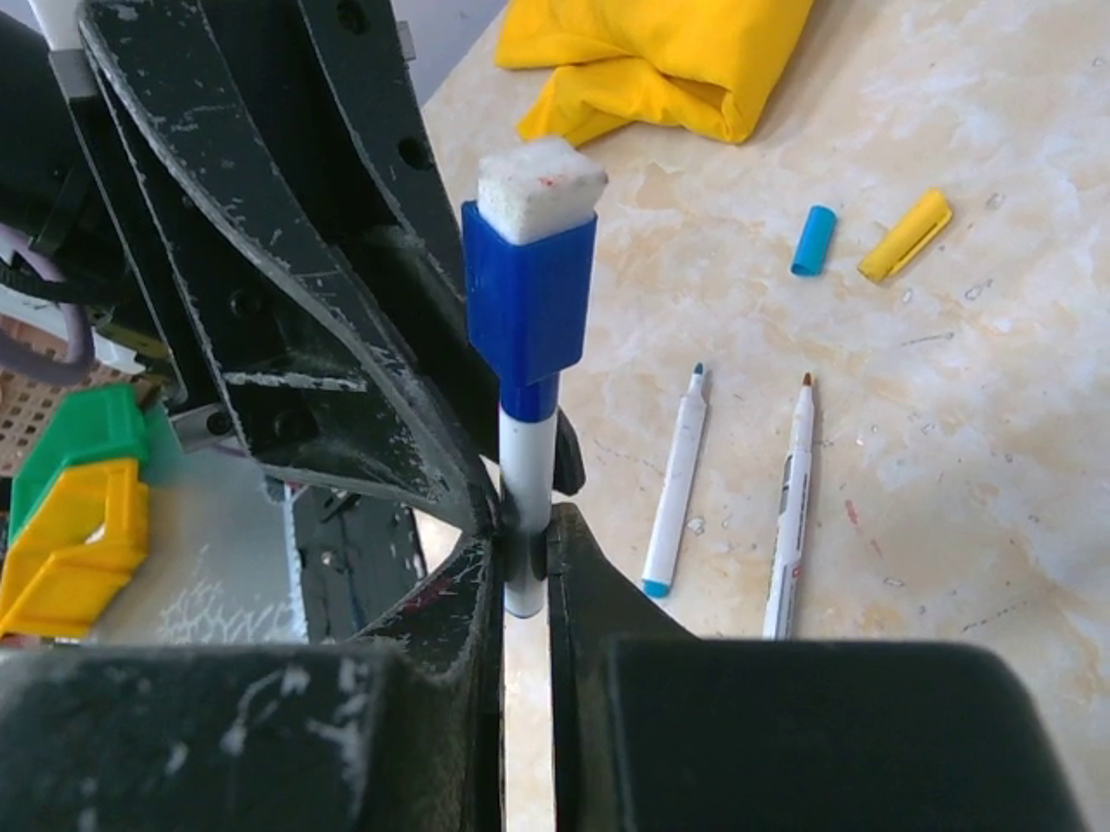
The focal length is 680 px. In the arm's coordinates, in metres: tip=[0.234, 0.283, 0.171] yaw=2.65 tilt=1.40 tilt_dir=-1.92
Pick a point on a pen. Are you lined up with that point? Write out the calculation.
Pen: at (795, 477)
Spot straight below the gripper: (537, 513)
Error right in the picture ≈ 0.011 m
Error up in the picture ≈ 0.054 m
Picture right, in the arm's axes = (cos(yaw), sin(yaw)) = (cos(2.65), sin(2.65)) = (-0.882, 0.472)
Picture up, in the arm's axes = (-sin(yaw), cos(yaw)) = (-0.472, -0.882)
Move = error right × picture right + error up × picture up = 0.011 × (-0.882, 0.472) + 0.054 × (-0.472, -0.882) = (-0.035, -0.042) m
New position = tip + move = (0.234, 0.283) + (-0.035, -0.042) = (0.199, 0.241) m
Distance to move = √((-0.035)² + (-0.042)²) = 0.055 m
Lined up (within 0.02 m)? 0.055 ≥ 0.02, so no
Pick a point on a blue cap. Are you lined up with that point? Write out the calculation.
Blue cap: at (810, 252)
Spot straight below the gripper: (537, 513)
Error right in the picture ≈ 0.035 m
Error up in the picture ≈ 0.156 m
Picture right, in the arm's axes = (cos(yaw), sin(yaw)) = (cos(2.65), sin(2.65)) = (-0.882, 0.472)
Picture up, in the arm's axes = (-sin(yaw), cos(yaw)) = (-0.472, -0.882)
Move = error right × picture right + error up × picture up = 0.035 × (-0.882, 0.472) + 0.156 × (-0.472, -0.882) = (-0.105, -0.121) m
New position = tip + move = (0.234, 0.283) + (-0.105, -0.121) = (0.129, 0.162) m
Distance to move = √((-0.105)² + (-0.121)²) = 0.160 m
Lined up (within 0.02 m)? 0.160 ≥ 0.02, so no
